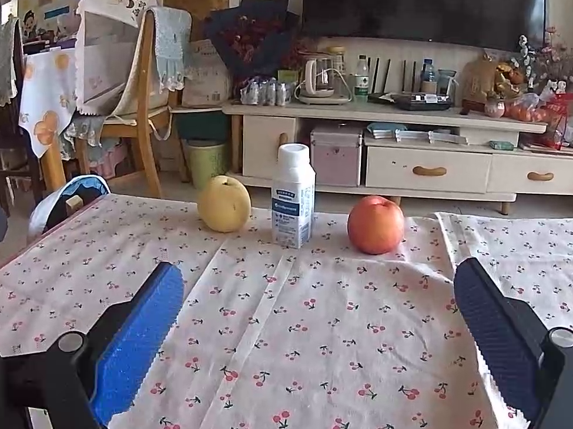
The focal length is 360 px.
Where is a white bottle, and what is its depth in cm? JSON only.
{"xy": [294, 196], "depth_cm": 46.1}
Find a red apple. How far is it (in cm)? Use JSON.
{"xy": [375, 225], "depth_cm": 45.8}
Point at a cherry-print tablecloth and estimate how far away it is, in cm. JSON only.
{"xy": [319, 365], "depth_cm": 29.0}
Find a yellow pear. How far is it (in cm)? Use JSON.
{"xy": [224, 204], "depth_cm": 49.8}
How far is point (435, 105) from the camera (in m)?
1.552
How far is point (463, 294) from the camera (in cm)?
10.2
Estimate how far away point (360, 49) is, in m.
1.708
